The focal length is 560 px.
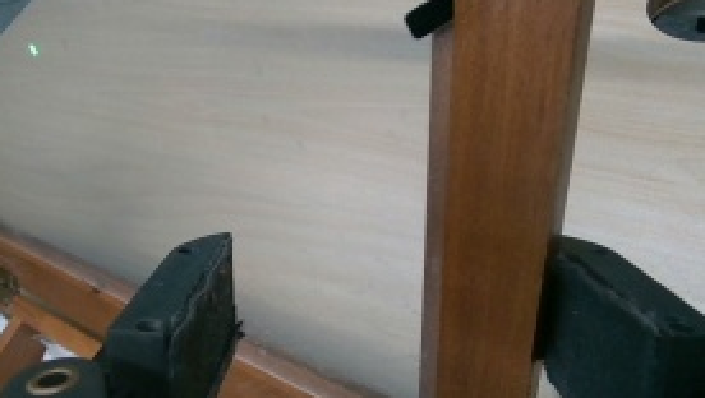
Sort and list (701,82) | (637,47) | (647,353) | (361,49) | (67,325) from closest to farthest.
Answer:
(647,353) → (67,325) → (701,82) → (637,47) → (361,49)

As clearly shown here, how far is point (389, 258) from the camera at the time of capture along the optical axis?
22.7cm

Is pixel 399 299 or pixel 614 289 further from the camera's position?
pixel 399 299

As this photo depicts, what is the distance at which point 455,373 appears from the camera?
0.097 meters

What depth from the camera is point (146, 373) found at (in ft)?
0.220

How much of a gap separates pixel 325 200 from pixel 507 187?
0.582ft

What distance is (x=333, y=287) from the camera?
9.00 inches

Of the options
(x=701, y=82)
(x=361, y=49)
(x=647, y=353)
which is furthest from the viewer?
(x=361, y=49)

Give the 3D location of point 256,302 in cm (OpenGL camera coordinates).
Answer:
(-4.2, -4.5, -23.7)

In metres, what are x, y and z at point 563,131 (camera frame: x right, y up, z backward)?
(0.028, 0.009, -0.077)

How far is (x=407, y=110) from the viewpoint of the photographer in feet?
0.886

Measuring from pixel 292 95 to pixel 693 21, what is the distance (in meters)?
0.188

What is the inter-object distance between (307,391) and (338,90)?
18.0 centimetres

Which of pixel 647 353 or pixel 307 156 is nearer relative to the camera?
pixel 647 353

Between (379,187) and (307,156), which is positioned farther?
(307,156)

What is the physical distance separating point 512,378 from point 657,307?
0.028 meters

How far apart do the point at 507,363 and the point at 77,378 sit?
6.4 centimetres

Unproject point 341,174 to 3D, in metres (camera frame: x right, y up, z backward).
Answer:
(-0.006, 0.011, -0.262)

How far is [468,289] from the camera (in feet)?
0.299

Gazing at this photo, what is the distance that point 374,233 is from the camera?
0.237m

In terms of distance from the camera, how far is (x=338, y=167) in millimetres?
265

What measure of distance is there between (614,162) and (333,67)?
6.06 inches

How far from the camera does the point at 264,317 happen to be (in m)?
0.231
